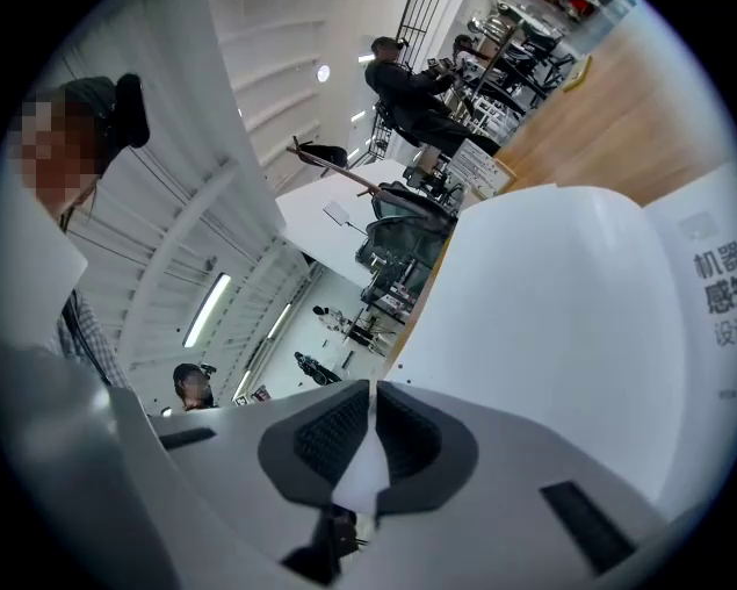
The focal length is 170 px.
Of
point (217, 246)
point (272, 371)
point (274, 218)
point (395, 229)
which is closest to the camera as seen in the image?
point (395, 229)

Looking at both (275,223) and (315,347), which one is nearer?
(275,223)

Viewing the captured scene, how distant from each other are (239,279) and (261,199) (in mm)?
1547

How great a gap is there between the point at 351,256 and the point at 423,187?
6.637 ft

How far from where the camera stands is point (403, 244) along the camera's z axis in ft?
2.941

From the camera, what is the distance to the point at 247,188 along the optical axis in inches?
68.58

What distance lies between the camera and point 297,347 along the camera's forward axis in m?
4.409

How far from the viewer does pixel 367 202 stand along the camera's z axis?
360.6 cm

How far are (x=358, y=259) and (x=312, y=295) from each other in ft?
6.870

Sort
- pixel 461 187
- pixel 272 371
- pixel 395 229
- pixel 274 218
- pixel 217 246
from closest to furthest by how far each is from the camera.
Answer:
pixel 395 229
pixel 217 246
pixel 274 218
pixel 461 187
pixel 272 371

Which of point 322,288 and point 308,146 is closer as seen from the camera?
point 308,146

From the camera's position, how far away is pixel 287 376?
426.1 centimetres

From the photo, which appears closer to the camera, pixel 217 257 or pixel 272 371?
pixel 217 257

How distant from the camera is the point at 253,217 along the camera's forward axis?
2278 millimetres

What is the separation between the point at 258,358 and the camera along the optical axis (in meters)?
4.298

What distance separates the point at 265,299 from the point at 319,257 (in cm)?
208.7

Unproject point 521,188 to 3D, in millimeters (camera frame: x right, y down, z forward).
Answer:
(295, -206, 240)

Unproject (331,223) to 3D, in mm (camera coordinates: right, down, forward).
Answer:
(-750, -1437, 3349)

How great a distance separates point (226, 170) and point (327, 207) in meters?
1.515

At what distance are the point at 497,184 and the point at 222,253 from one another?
300.7 centimetres

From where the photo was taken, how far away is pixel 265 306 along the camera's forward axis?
4.234 metres

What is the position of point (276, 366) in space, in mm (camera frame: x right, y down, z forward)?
(-2517, 1954, 4308)

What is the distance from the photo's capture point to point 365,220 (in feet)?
11.510
